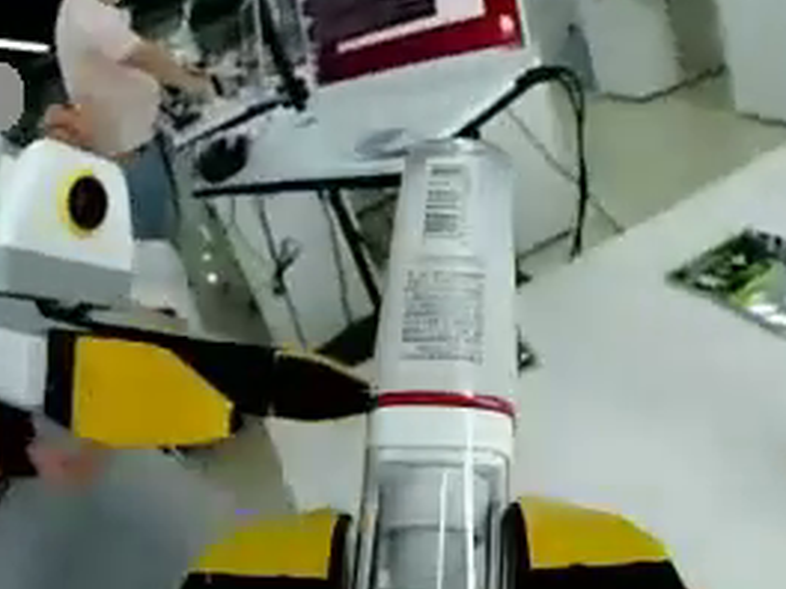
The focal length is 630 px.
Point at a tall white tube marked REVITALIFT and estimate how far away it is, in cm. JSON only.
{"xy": [430, 572], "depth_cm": 9.3}
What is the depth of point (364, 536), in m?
0.099
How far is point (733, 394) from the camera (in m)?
0.382
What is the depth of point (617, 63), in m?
3.759
